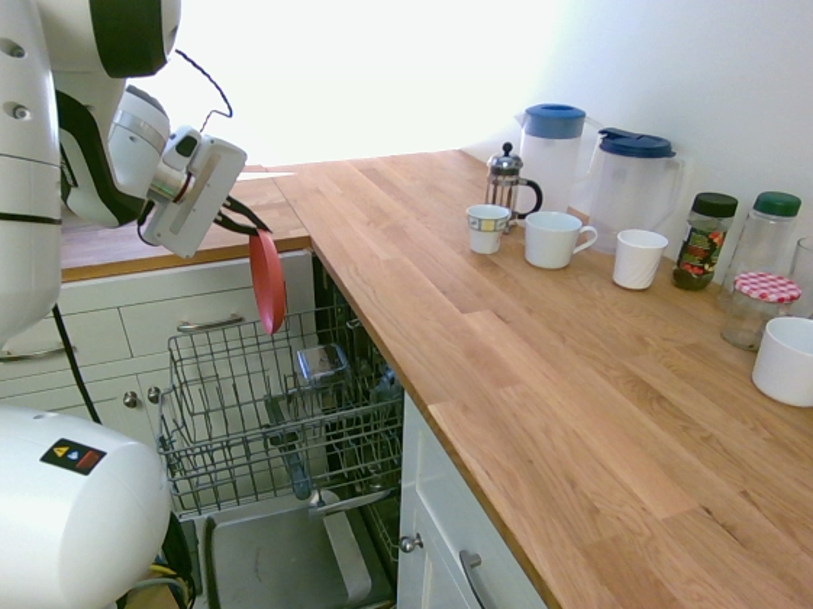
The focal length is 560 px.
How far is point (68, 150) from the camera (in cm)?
58.7
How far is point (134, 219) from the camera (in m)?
0.73
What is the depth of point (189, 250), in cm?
91.2
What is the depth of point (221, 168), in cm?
87.7
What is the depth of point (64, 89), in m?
0.52
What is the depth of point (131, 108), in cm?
70.0
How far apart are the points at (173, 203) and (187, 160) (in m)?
0.07
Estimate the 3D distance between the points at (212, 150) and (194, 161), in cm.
3.4
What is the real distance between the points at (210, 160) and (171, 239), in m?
0.14
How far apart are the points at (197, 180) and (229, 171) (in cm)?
5.1
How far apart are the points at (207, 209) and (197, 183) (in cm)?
4.3
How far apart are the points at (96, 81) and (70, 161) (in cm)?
11.5
